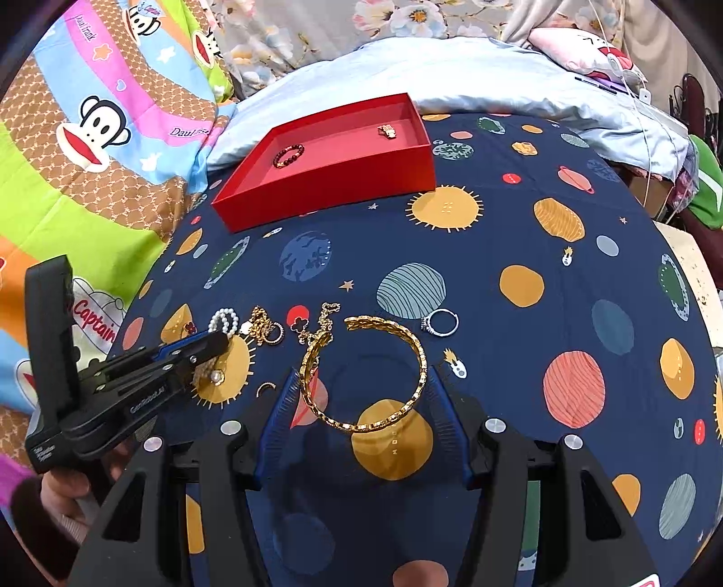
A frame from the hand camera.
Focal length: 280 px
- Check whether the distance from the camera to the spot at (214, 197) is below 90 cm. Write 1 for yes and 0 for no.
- 1
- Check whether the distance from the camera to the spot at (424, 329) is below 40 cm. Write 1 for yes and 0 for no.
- 1
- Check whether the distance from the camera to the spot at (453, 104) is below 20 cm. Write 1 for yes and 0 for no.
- 0
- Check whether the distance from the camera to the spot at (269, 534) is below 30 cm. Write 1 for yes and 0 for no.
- 1
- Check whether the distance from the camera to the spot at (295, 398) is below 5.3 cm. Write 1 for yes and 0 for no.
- 0
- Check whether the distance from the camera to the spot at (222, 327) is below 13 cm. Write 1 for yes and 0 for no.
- 0
